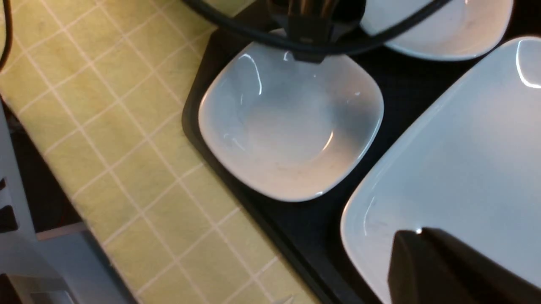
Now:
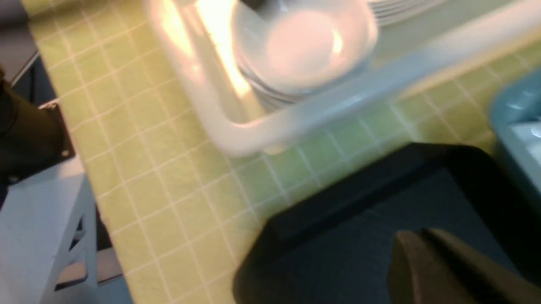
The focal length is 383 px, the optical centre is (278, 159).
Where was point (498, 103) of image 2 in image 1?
out of view
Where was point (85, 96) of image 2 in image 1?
out of view
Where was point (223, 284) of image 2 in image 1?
[172, 132]
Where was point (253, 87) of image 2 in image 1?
out of view
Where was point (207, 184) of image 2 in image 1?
[131, 32]
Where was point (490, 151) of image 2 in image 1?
out of view
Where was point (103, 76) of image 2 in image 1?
out of view
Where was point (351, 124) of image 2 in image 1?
out of view
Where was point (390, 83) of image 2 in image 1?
out of view
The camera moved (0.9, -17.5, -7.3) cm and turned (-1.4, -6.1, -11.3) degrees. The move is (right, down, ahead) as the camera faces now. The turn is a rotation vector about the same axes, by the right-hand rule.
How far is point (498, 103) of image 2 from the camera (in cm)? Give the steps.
Same point in image 1: out of view, so can't triangulate
Estimated depth: about 33.6 cm
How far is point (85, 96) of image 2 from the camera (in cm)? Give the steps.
Same point in image 1: out of view, so can't triangulate
Estimated depth: about 48.6 cm
